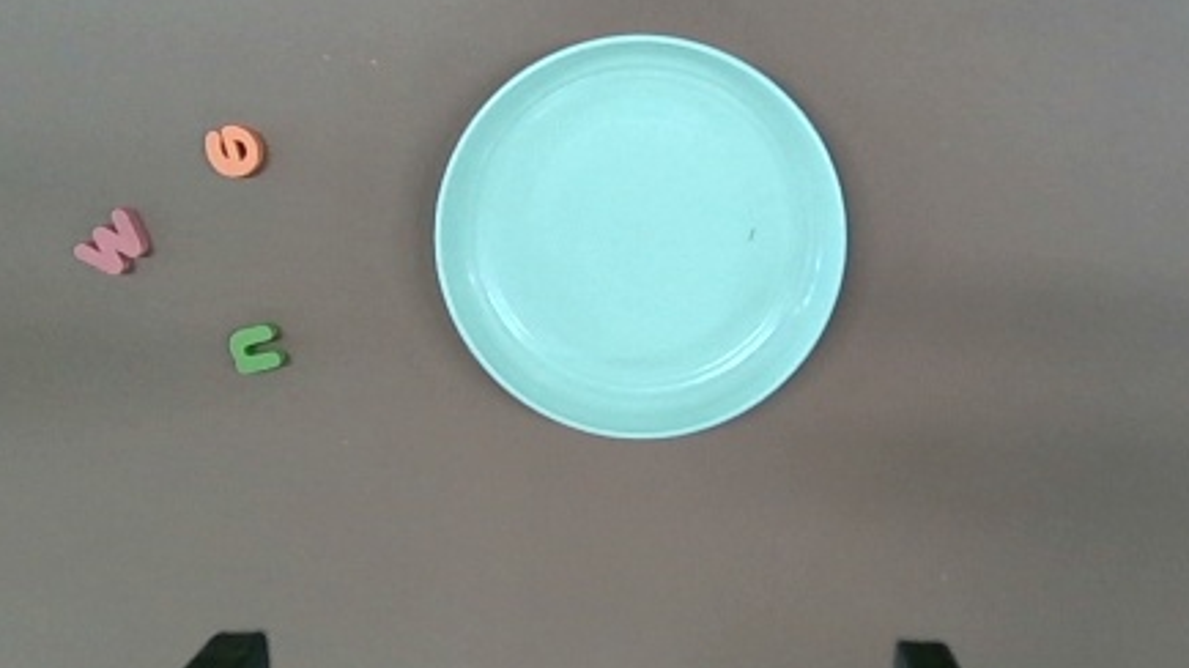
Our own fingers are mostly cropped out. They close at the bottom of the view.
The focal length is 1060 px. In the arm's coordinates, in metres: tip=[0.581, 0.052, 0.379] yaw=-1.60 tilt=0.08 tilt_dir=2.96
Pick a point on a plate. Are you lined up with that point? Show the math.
Plate: at (639, 212)
Where the gripper would land: (642, 248)
Offset right in the picture: about -0.002 m
Offset up in the picture: about 0.019 m
Picture right, in the arm's axes = (cos(yaw), sin(yaw)) = (cos(-1.60), sin(-1.60)) = (-0.029, -1.000)
Picture up, in the arm's axes = (-sin(yaw), cos(yaw)) = (1.000, -0.029)
Move = offset right * picture right + offset up * picture up = -0.002 * (-0.029, -1.000) + 0.019 * (1.000, -0.029) = (0.019, 0.001) m
Goal = tip + move = (0.581, 0.052) + (0.019, 0.001) = (0.600, 0.053) m
Length of the move = sqrt(0.019^2 + 0.001^2) = 0.019 m
Lined up (within 0.02 m)? 0.019 < 0.02, so yes
